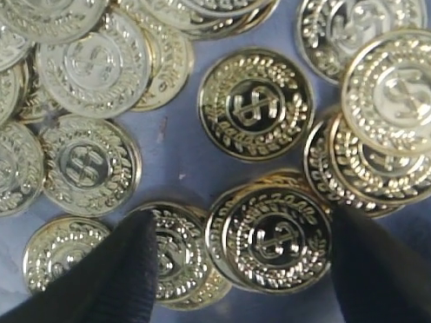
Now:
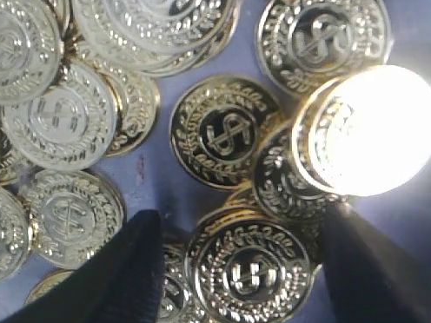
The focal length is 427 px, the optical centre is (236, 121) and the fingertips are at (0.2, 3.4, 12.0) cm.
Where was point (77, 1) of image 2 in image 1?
out of view
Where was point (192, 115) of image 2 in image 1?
[222, 82]
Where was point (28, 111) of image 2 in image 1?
[63, 53]
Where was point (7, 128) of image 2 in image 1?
[39, 67]
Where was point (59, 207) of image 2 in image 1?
[77, 153]
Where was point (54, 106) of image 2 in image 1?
[90, 52]
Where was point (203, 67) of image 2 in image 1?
[241, 37]
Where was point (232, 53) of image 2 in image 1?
[271, 27]
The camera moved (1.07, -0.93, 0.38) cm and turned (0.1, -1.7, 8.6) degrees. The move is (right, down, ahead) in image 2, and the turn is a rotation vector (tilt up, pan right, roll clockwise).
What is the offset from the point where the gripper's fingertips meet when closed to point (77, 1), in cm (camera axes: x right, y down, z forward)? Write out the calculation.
Match in image 1: out of view, so can't triangulate
Depth ≈ 11.2 cm
Right of the camera = (x - centre x) · depth / focal length = (77 - 236) · 11.2 / 427 = -4.2 cm
Down from the camera = (y - centre y) · depth / focal length = (1 - 121) · 11.2 / 427 = -3.1 cm
Offset = (right, down, depth) - fingertips = (-4.2, -3.1, 11.2) - (0.2, 3.4, 12.0) = (-4.4, -6.5, -0.8) cm
Between the fingers? no
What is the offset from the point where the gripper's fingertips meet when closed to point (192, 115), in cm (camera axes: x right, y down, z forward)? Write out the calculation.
Match in image 1: (222, 82)
Lens distortion: small
Corrected for the turn = (222, 82) rotated by (-0.1, 1.7, -8.6) degrees = (229, 84)
Disparity in x = 229 - 192 = 37 px
Pixels from centre = 229 - 236 = -7 px
Depth = (focal length · move right - pixels from centre · move ahead) / disparity = (427 · 1.07 - (-7) · 0.38) / 37 = (456.89 - (-2.66)) / 37 = 459.55 / 37 = 12.4 cm
Right of the camera = (x - centre x) · depth / focal length = (192 - 236) · 12.4 / 427 = -1.3 cm
Down from the camera = (y - centre y) · depth / focal length = (115 - 121) · 12.4 / 427 = -0.2 cm
Offset = (right, down, depth) - fingertips = (-1.3, -0.2, 12.4) - (0.2, 3.4, 12.0) = (-1.5, -3.6, 0.4) cm
Between the fingers? no
